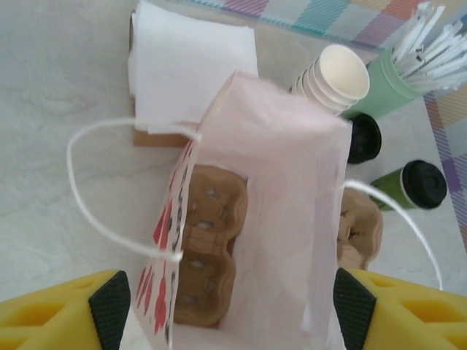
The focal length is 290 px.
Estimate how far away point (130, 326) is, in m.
0.37
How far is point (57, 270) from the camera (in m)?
0.36
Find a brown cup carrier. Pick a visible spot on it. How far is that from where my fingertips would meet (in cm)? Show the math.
Where the fingertips would meet: at (231, 284), depth ≈ 9.3 cm
Brown cup carrier: at (204, 255), depth ≈ 39.6 cm
Forward = object depth - fingertip depth = 39.6 - 9.3 = 30.3 cm
Right of the fingertips ≈ -3.5 cm
Down from the fingertips ≈ 7.5 cm
Total distance = √(forward² + right² + down²) = √(30.3² + (-3.5)² + 7.5²) = 31.4 cm
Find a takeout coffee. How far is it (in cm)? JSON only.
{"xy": [419, 186], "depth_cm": 47.2}
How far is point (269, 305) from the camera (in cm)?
29.6
